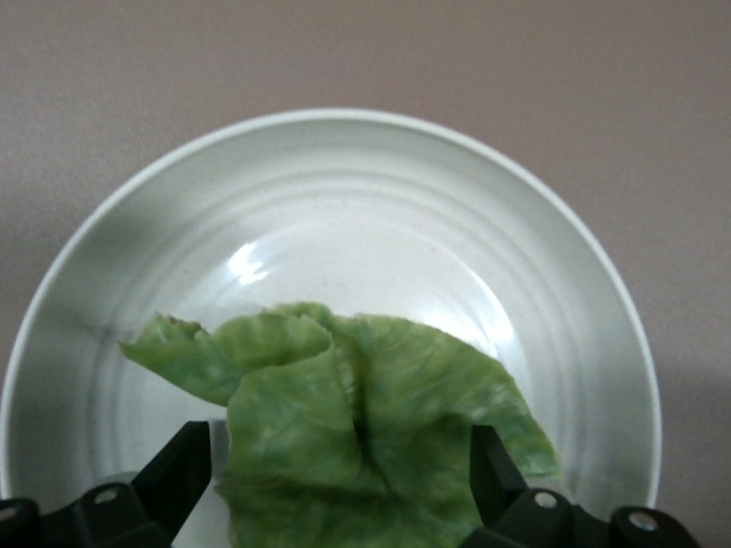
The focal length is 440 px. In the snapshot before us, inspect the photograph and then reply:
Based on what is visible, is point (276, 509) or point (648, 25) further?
point (648, 25)

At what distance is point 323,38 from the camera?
0.16 meters

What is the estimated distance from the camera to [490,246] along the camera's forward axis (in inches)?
5.78

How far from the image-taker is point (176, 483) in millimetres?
124

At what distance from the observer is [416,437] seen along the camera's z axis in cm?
13.9

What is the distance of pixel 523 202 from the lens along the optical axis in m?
0.14

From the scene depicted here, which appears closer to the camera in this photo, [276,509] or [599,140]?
[276,509]

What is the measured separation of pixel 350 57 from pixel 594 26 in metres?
0.09

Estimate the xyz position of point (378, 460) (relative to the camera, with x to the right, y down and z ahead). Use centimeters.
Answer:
(0.3, 5.7, 13.9)

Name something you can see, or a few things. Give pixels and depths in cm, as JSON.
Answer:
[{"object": "green lettuce", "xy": [366, 422], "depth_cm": 13.7}, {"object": "beige plate", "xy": [342, 193], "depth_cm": 14.6}]

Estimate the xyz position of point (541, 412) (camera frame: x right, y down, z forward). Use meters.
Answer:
(0.058, 0.045, 0.149)

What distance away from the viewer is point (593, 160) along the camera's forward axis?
161mm

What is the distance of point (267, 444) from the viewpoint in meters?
0.13

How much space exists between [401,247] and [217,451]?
0.308 ft

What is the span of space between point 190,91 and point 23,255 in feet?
0.27

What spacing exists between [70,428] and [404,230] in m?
0.12

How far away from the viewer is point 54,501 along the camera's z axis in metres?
0.14
